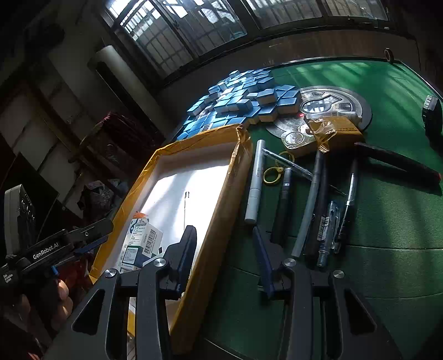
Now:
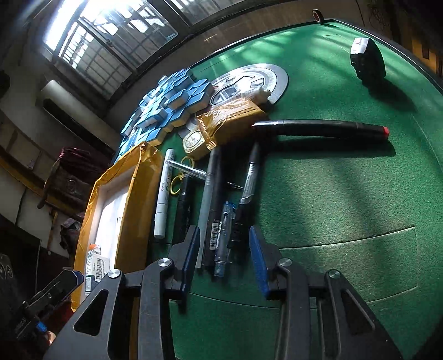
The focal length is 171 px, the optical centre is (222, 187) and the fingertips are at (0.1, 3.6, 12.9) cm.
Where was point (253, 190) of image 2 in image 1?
[354, 197]
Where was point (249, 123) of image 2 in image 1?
[351, 141]
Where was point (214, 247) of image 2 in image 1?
[321, 238]
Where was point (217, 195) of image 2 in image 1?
[324, 194]
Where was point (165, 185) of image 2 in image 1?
[260, 172]
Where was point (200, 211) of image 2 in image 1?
[306, 204]
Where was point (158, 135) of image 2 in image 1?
[243, 124]
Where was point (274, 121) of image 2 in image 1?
[370, 145]
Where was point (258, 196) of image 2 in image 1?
[356, 202]
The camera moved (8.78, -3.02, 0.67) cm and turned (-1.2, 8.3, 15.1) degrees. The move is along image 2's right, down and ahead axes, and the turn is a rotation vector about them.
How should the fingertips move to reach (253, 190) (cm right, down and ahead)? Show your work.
Match in image 1: (354, 197)
Lens distortion: too large to triangulate
Depth: about 15.2 cm
Right of the camera = (x - centre x) * depth / focal length = (253 - 222) * 15.2 / 171 = 2.8 cm
Down from the camera = (y - centre y) * depth / focal length = (190 - 187) * 15.2 / 171 = 0.3 cm
Offset = (right, down, depth) - fingertips = (2.8, 0.3, 15.2) - (0.1, 3.6, 12.9) = (2.7, -3.3, 2.3) cm
Between the fingers? no
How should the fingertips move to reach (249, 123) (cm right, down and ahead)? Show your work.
Match in image 1: (351, 141)
Lens distortion: too large to triangulate
Depth: about 17.4 cm
Right of the camera: about 2.9 cm
Down from the camera: about -6.9 cm
Offset = (right, down, depth) - fingertips = (2.9, -6.9, 17.4) - (0.1, 3.6, 12.9) = (2.8, -10.5, 4.5) cm
Between the fingers? no
